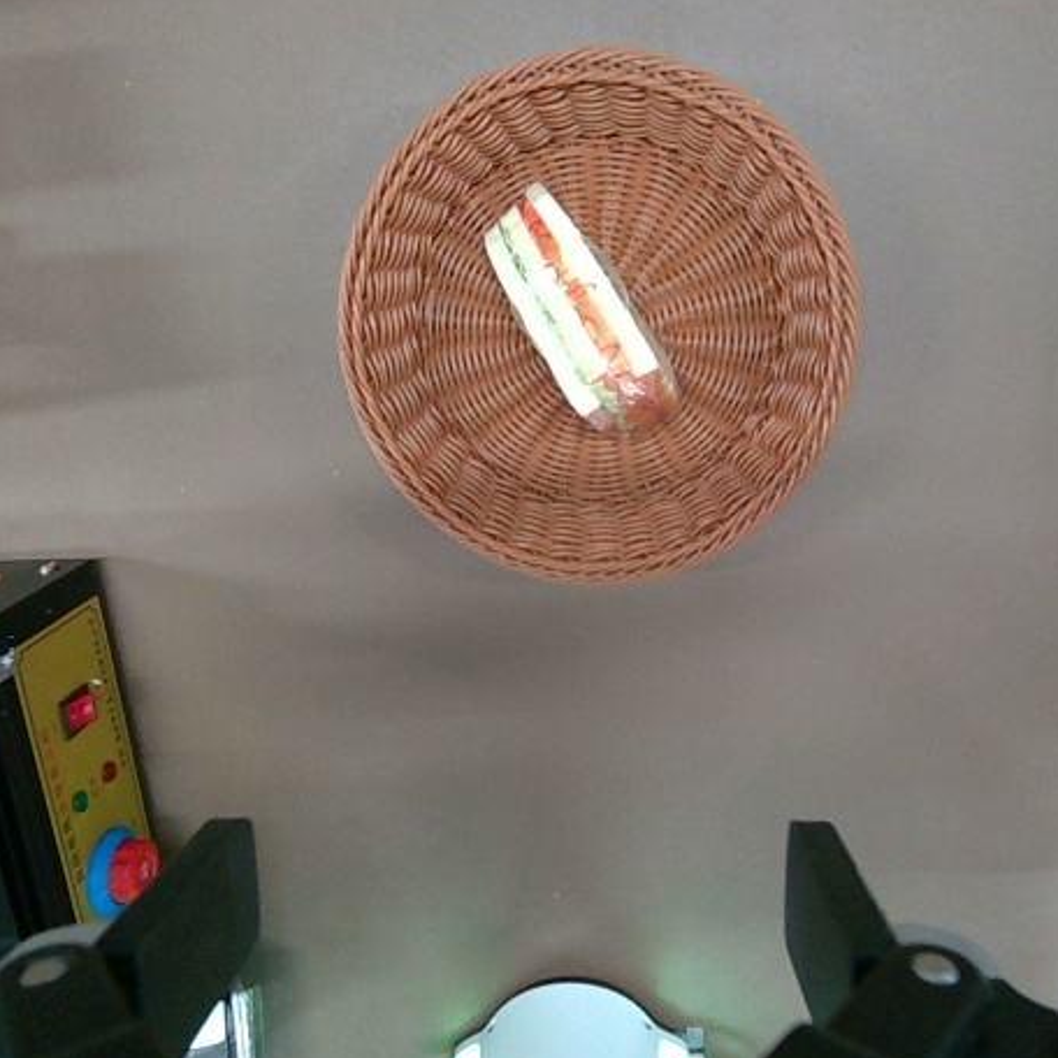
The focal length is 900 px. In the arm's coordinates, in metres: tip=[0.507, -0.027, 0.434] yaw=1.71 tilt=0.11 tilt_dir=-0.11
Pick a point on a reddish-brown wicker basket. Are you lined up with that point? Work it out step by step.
Reddish-brown wicker basket: at (711, 209)
Spot straight below the gripper: (589, 450)
Error right in the image ≈ 0.073 m
Error up in the image ≈ 0.142 m
Image right, in the arm's axes = (cos(yaw), sin(yaw)) = (cos(1.71), sin(1.71)) = (-0.139, 0.990)
Image up, in the arm's axes = (-sin(yaw), cos(yaw)) = (-0.990, -0.139)
Move = error right × image right + error up × image up = 0.073 × (-0.139, 0.990) + 0.142 × (-0.990, -0.139) = (-0.151, 0.053) m
Target = tip + move = (0.507, -0.027) + (-0.151, 0.053) = (0.356, 0.026) m
Distance to move = √((-0.151)² + 0.053²) = 0.160 m
Lined up (within 0.02 m)? 0.160 ≥ 0.02, so no
